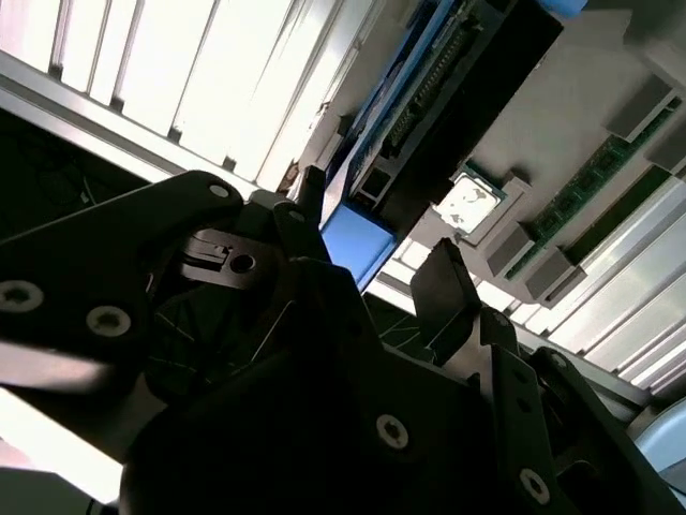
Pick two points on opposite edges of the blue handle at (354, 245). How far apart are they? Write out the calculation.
Actual size ≈ 2.2 cm
Endpoints: (324, 223), (381, 265)
Apparent size = sqrt((381 - 324)^2 + (265 - 223)^2) = 71 px
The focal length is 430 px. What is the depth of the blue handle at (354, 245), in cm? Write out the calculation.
Distance = focal length * actual size / apparent size = 430 * 2.2 / 71 = 13.3 cm
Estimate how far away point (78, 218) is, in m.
0.077
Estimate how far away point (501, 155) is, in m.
0.262
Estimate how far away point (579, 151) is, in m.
0.259
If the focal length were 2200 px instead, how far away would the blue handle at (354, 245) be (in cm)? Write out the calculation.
Distance = focal length * actual size / apparent size = 2200 * 2.2 / 71 = 68.2 cm
